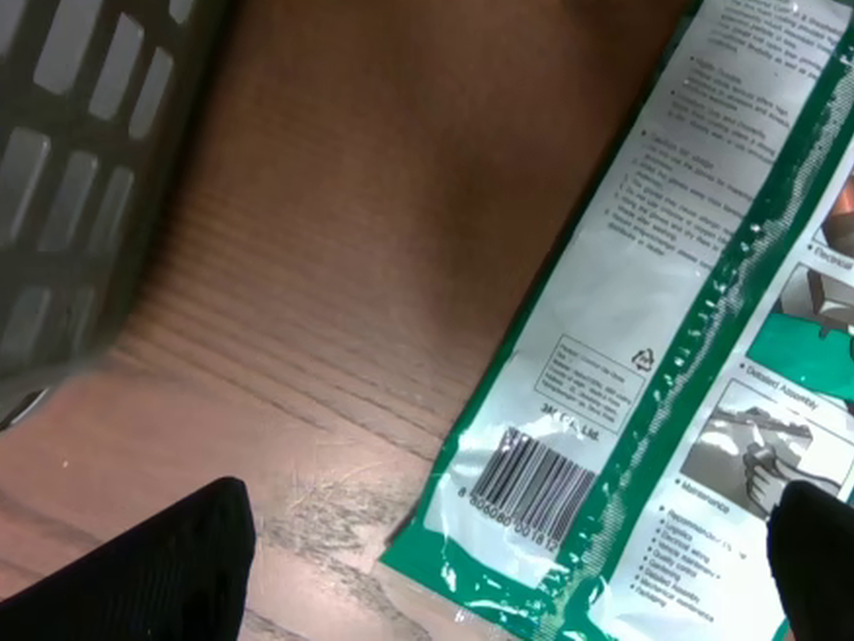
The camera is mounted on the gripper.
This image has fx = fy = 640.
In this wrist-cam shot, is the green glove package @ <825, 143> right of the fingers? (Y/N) Y
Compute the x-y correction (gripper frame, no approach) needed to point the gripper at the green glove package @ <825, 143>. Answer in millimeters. right 115 millimeters / up 21 millimeters
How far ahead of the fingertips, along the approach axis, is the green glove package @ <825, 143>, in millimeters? 155 millimeters
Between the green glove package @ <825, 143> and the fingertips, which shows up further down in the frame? the fingertips
